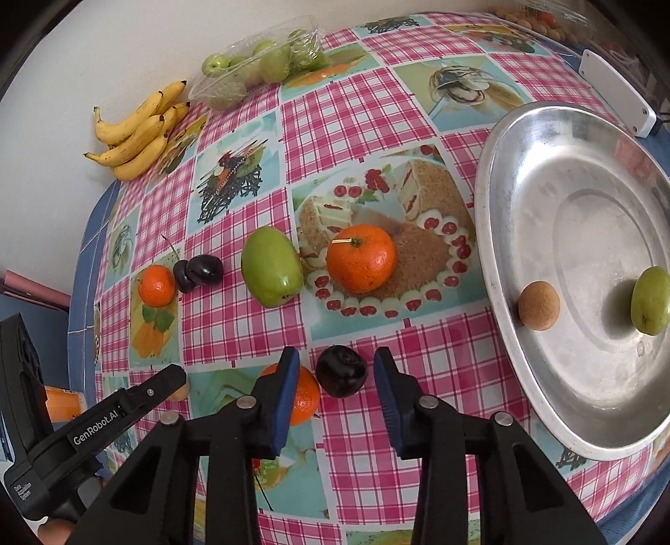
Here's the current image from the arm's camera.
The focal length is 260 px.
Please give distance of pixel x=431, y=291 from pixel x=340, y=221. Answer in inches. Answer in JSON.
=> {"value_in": 2.9}
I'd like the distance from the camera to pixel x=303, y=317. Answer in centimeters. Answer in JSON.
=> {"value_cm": 15.9}
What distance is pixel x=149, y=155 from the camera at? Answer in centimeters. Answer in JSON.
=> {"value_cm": 30.5}
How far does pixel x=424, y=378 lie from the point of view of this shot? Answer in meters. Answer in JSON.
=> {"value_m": 0.125}
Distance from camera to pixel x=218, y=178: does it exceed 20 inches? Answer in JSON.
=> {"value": false}
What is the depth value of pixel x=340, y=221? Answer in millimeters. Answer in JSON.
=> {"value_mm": 165}
